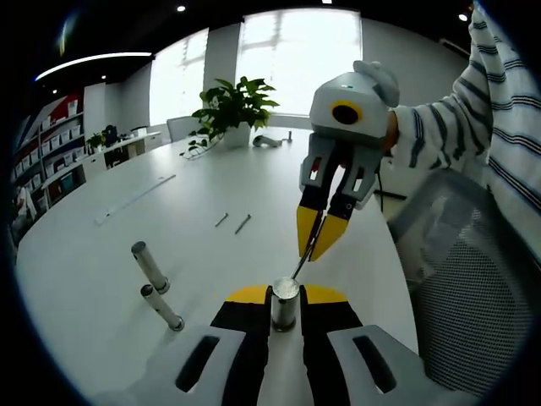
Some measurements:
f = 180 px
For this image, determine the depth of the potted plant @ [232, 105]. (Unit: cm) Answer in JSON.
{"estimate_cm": 69.9}
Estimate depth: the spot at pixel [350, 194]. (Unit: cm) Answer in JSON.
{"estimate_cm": 15.6}
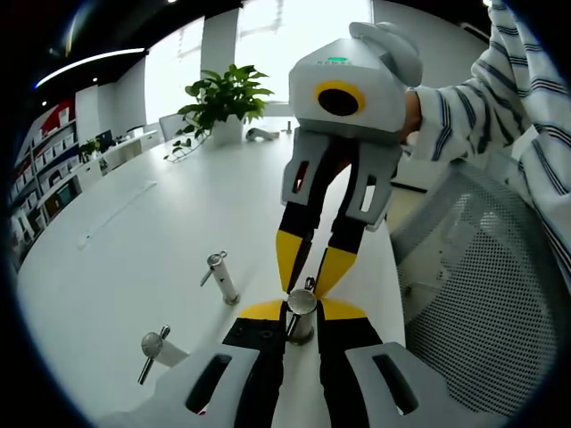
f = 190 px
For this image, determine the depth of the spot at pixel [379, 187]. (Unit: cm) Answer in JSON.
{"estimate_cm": 12.0}
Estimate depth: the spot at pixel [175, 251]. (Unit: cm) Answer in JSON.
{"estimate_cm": 22.3}
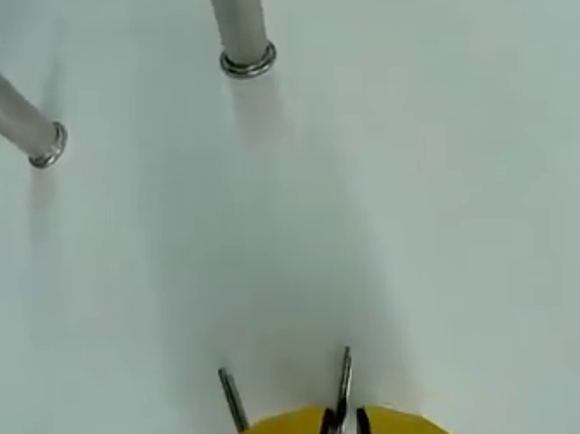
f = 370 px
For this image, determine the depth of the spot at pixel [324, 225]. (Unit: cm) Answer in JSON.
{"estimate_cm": 13.6}
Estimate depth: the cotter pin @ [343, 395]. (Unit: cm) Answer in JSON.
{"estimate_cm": 11.6}
